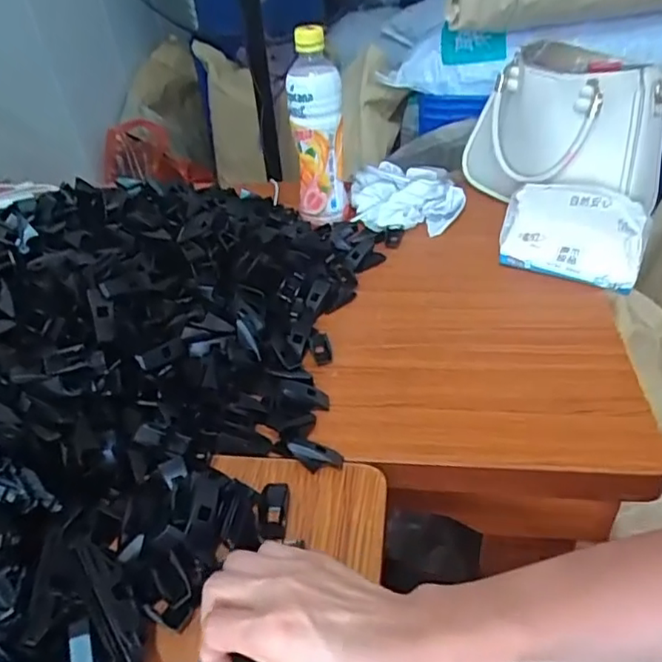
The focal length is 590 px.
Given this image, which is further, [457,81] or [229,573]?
[457,81]

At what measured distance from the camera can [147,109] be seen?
1834mm

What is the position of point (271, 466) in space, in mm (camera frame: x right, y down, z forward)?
(-44, 101, 436)

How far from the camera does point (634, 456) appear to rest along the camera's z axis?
1.354 ft

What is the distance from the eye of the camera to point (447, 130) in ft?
3.31

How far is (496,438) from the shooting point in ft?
1.45

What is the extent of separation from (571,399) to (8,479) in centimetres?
40.9

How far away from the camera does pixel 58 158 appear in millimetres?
1702

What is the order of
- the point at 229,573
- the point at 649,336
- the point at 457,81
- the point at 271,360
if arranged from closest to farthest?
the point at 229,573 < the point at 271,360 < the point at 649,336 < the point at 457,81

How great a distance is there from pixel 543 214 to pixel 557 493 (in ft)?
0.98

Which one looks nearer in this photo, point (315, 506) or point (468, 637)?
point (468, 637)

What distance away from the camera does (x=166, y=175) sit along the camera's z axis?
1834 mm

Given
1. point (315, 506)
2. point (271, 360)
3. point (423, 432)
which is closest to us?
point (315, 506)

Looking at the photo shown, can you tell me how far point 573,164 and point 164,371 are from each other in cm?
46.5

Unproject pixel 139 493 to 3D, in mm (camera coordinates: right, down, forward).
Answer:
(-130, 111, 399)

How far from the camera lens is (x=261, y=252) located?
0.58m

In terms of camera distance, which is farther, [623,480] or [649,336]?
[649,336]

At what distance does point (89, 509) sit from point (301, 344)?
0.22 meters

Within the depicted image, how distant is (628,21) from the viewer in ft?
2.94

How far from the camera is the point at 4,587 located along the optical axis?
30.7 centimetres

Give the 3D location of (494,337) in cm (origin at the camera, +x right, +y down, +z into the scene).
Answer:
(14.8, 0.6, 53.2)

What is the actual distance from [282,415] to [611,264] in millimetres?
355

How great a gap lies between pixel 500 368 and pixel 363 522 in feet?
0.62
